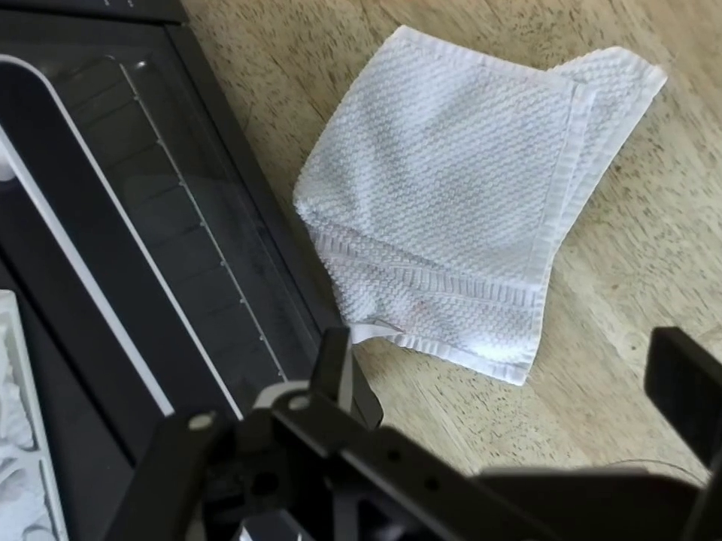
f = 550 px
Operator: Tell me the distance from the viewpoint to the point at (94, 226).
Robot: 0.190 m
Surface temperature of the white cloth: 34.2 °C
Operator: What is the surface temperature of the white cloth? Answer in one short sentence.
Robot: The white cloth's surface temperature is 34.2 °C.
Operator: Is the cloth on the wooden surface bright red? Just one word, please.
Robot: No
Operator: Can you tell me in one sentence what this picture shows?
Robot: A folded white cloth lies on a mottled wooden surface beside a black oven-like appliance with a wire rack inside, with dark gripper parts at the bottom and right edges.
Operator: Give me the difference in range between the spot at (310, 229) and the spot at (62, 212), the first being farther.
Robot: 0.189 m
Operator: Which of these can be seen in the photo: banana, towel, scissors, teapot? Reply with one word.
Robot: Towel
